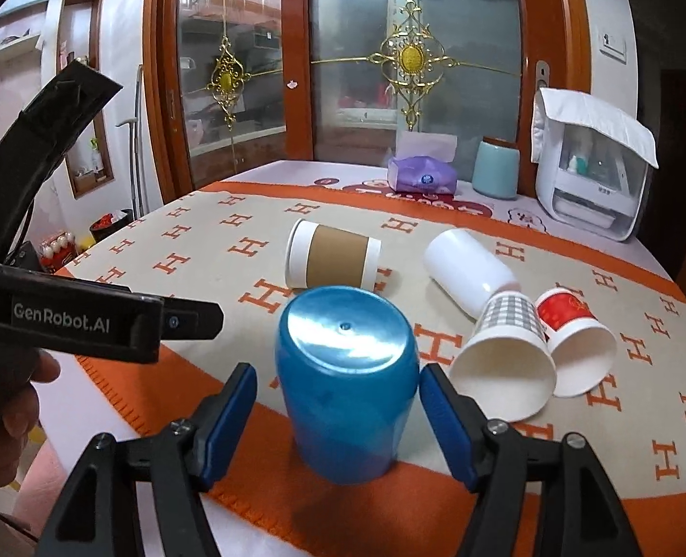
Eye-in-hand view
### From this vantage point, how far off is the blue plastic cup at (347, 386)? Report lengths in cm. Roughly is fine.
10 centimetres

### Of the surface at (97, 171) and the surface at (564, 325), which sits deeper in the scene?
the surface at (97, 171)

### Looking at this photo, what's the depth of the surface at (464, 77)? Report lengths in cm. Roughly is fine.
59 centimetres

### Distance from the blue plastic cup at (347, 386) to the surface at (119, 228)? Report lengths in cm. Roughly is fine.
151 centimetres

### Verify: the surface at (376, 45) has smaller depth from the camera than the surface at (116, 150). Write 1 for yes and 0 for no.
1

